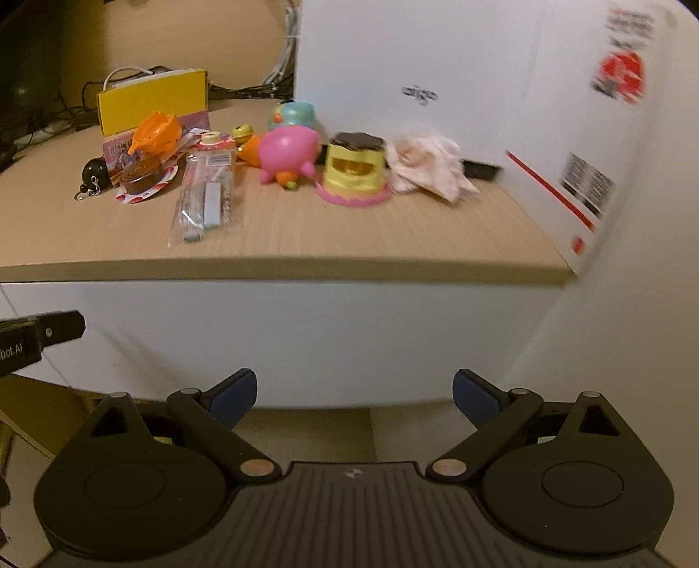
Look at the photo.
Q1. Give me the range from the camera to the spot at pixel (x=343, y=38). Report lengths in mm.
A1. 196mm.

Q2. Give me the range from the camera to the spot at pixel (x=427, y=87). Report lengths in mm.
A2. 229mm.

Q3. Give me the range from the camera to the spot at pixel (x=157, y=286). Report lengths in mm.
A3. 174mm.

Q4. Give me the range from the camera to the spot at pixel (x=291, y=431). Report lengths in mm.
A4. 853mm.

